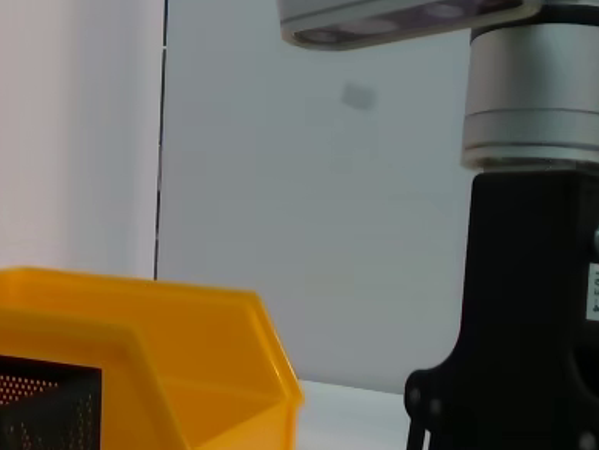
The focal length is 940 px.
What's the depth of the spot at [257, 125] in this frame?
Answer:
85.9 centimeters.
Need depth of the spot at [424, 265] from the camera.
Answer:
82.3 centimeters.
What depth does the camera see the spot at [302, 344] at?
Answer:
86.0 centimeters.
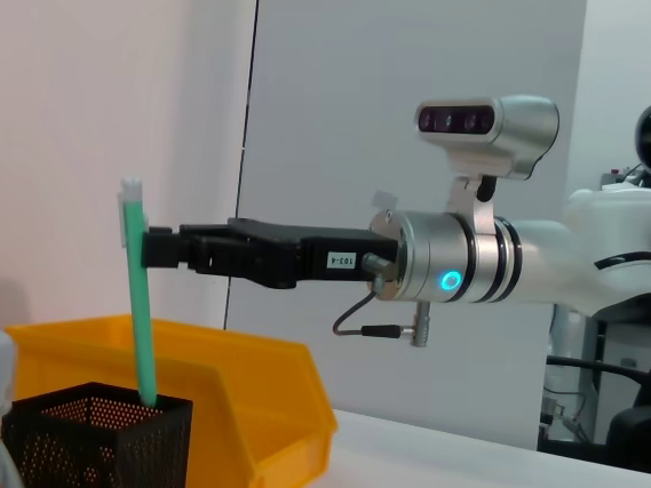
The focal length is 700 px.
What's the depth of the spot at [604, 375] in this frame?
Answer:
228.5 centimeters.
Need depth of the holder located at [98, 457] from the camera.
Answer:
32.8 centimeters.
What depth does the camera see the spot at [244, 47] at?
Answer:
87.6 centimeters.
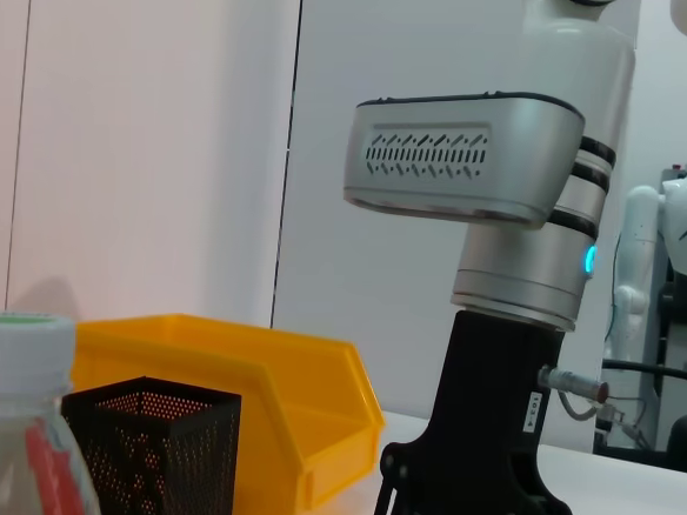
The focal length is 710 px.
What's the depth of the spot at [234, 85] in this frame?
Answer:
80.1 centimeters.
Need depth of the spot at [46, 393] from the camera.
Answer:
18.3 centimeters.
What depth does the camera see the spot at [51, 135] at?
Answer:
58.6 centimeters.
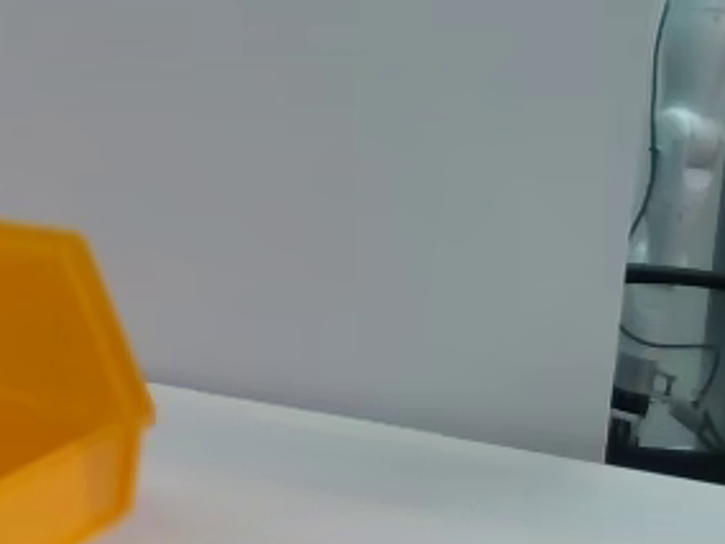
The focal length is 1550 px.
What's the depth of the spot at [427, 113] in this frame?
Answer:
80.4 centimeters.
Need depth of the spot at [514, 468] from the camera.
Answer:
75.3 centimeters.
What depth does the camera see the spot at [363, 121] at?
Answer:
80.9 centimeters.
